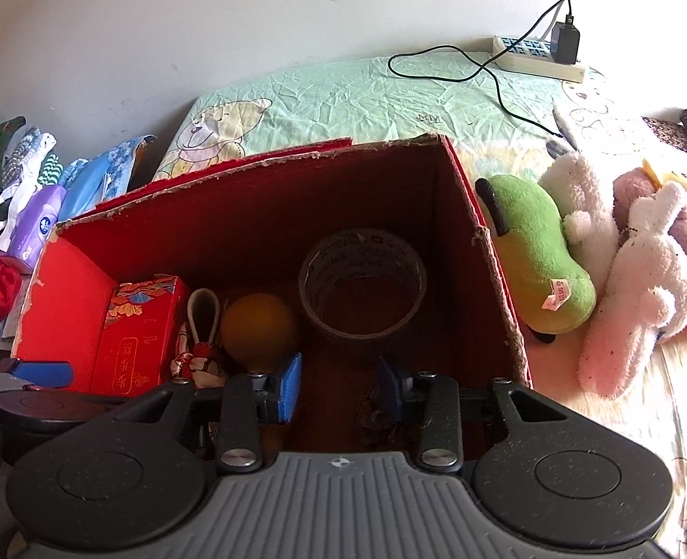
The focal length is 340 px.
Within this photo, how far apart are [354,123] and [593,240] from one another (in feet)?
1.039

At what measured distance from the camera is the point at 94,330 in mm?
238

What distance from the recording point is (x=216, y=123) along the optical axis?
0.466 meters

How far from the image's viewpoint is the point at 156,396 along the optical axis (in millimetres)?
77

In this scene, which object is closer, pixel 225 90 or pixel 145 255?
pixel 145 255

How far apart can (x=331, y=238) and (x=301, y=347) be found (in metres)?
0.079

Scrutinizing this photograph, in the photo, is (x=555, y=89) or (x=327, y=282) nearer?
(x=327, y=282)

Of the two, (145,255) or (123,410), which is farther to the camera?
(145,255)

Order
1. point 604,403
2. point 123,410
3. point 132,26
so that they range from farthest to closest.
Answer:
point 132,26, point 604,403, point 123,410

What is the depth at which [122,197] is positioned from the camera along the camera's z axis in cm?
19.8

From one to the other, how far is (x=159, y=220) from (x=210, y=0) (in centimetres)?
46.5

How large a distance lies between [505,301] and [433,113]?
0.360 metres

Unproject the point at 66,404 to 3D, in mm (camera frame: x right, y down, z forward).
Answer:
(-102, 46, 89)

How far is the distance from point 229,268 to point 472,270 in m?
0.191

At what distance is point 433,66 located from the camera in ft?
1.528

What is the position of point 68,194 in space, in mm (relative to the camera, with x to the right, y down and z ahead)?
(-474, -146, 436)

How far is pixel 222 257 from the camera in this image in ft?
0.837

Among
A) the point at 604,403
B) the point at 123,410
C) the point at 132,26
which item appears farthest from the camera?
the point at 132,26

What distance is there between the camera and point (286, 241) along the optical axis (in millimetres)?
245

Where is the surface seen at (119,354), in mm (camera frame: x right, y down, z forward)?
(-181, 61, 230)

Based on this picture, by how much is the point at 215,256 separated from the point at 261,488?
0.228 metres

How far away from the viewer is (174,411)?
71 mm

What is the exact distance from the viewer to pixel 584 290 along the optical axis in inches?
6.80
